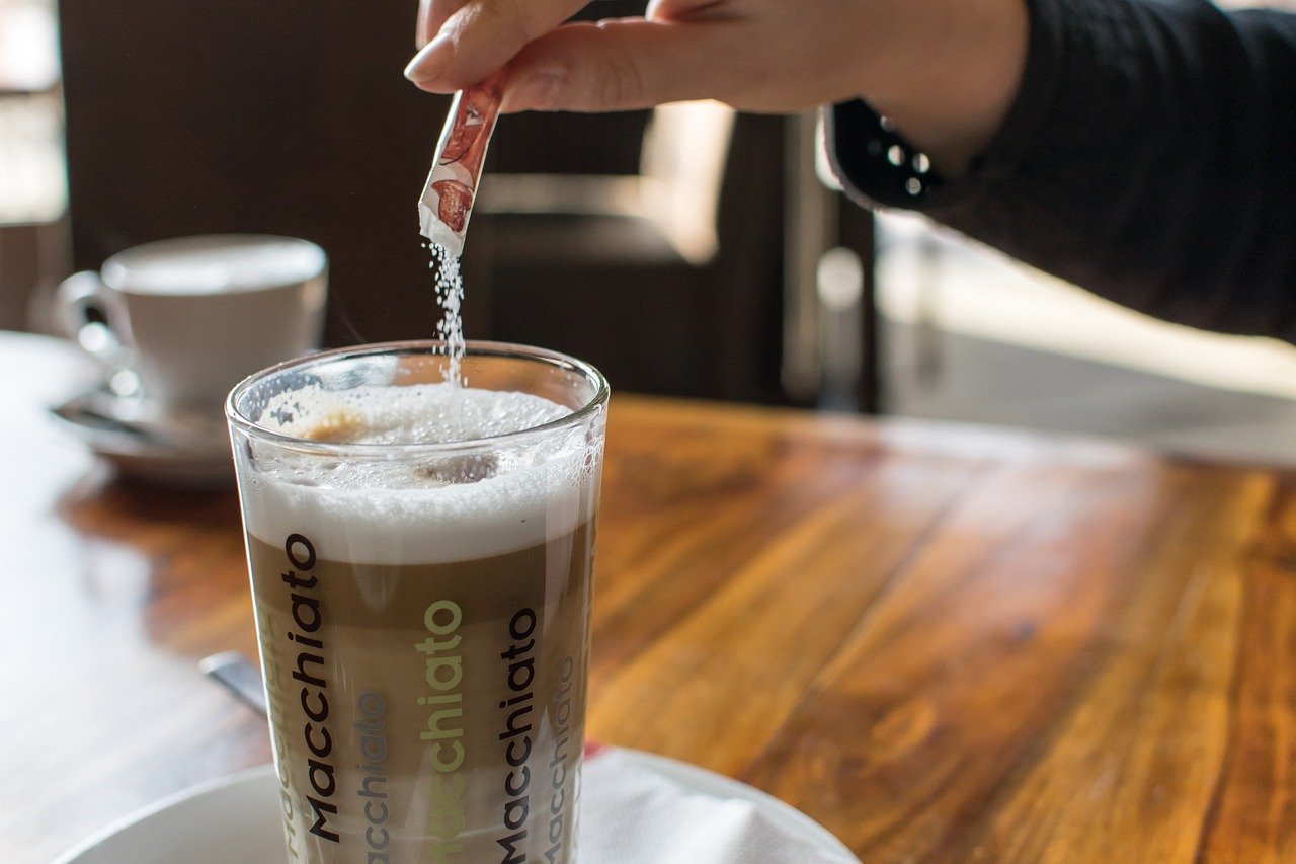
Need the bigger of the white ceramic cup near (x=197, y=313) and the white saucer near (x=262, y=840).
The white saucer

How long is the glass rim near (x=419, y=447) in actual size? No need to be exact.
8 cm

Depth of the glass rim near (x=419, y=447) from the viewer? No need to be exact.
38 cm

